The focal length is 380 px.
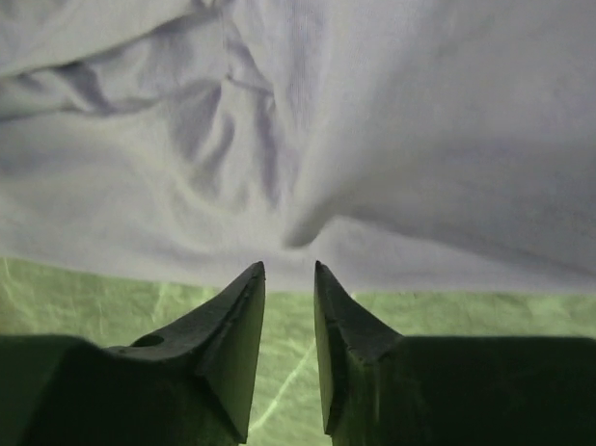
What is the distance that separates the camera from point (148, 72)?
0.179 m

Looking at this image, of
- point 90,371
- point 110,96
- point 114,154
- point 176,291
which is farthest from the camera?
point 176,291

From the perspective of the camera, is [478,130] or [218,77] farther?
[218,77]

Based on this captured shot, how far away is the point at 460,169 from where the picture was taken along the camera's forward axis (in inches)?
5.71

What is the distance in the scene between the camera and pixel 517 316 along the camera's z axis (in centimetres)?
16.7

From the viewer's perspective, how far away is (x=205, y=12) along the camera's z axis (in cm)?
15.7

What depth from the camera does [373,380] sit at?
0.043 metres

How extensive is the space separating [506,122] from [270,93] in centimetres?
9.3

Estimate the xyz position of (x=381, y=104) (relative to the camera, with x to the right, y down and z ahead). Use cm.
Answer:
(2.9, -4.2, 13.3)

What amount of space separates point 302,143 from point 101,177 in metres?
0.136

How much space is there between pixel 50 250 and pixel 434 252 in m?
0.279

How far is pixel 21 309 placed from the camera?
0.361m

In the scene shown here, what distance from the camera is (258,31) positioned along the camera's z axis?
152 mm

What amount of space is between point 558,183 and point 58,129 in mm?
255

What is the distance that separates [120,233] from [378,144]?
183mm

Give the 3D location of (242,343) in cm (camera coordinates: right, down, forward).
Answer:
(-1.4, 3.2, 9.9)

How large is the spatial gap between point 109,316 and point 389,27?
290 mm

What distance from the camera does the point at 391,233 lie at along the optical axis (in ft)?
0.562

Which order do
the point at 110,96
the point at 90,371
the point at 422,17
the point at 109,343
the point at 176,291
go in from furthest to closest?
the point at 109,343
the point at 176,291
the point at 110,96
the point at 422,17
the point at 90,371

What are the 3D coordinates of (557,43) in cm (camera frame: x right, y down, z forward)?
(8.2, -5.7, 11.8)

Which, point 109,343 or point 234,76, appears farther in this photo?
point 109,343

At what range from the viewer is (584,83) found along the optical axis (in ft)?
0.394
